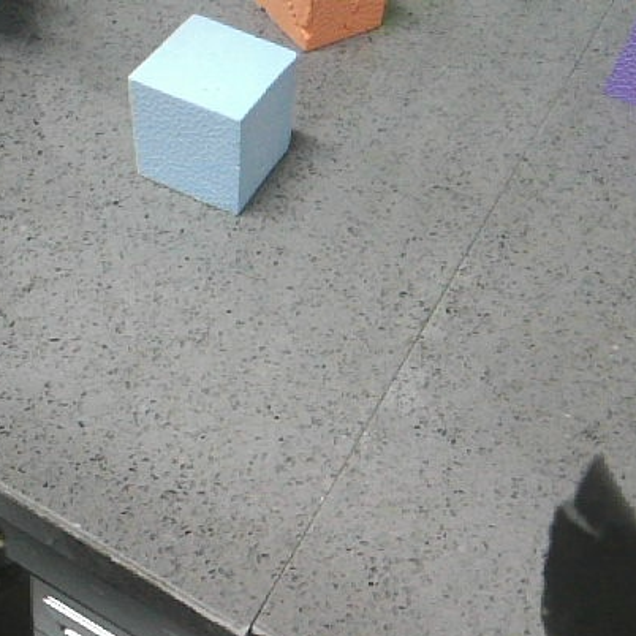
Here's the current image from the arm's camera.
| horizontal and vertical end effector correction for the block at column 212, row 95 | left by 1 in; up by 2 in |
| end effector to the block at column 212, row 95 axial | 11 in |
